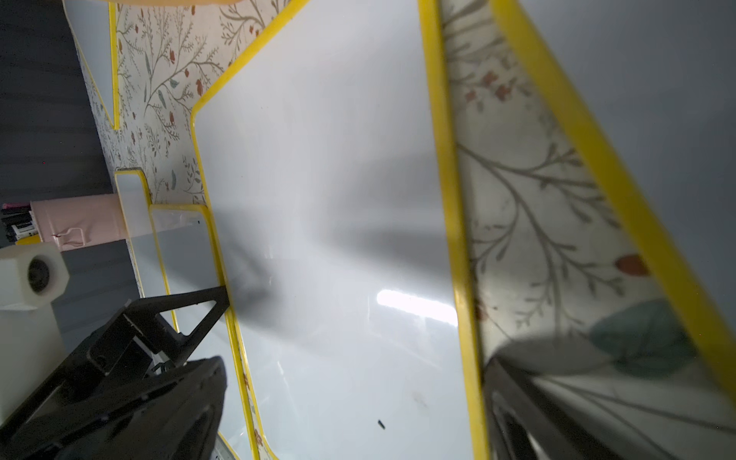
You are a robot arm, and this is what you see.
the whiteboard seen at x=331, y=199 depth (from camera): 0.133 m
shift to point the gripper at the whiteboard seen at x=331, y=199: 0.014 m to the left, 0.040 m up
